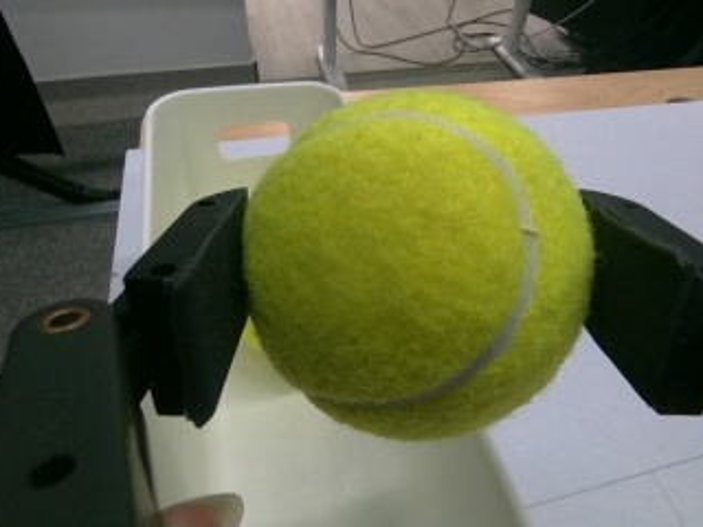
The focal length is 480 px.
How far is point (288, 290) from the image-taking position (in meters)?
0.089

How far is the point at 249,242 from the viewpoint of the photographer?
99 mm

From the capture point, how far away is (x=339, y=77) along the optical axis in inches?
69.94

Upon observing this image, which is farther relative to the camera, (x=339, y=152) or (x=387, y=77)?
(x=387, y=77)

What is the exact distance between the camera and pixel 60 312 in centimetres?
7.7

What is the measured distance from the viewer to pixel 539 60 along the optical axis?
6.665ft

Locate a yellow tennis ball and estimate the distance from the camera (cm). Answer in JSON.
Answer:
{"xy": [414, 258], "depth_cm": 7.9}

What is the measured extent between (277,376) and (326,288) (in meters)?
0.170

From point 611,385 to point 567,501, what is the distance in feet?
0.234

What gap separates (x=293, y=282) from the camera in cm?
8.8

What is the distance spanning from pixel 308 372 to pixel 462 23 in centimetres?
252.7

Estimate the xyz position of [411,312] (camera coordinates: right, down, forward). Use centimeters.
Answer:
(1.0, 0.8, 7.9)

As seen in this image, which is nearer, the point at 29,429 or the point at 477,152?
the point at 29,429

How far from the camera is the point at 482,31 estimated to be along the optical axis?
2.210 m

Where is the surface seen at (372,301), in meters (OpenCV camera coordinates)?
(0.004, 0.007, 0.081)

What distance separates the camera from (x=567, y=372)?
25.3 cm

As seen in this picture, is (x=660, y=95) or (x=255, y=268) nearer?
(x=255, y=268)

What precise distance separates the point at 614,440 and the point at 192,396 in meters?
0.223
